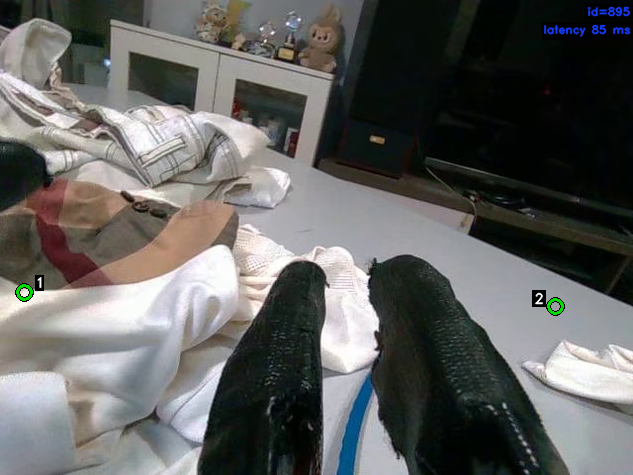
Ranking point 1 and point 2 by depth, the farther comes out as point 2.
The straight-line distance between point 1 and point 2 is 51.9 centimeters.
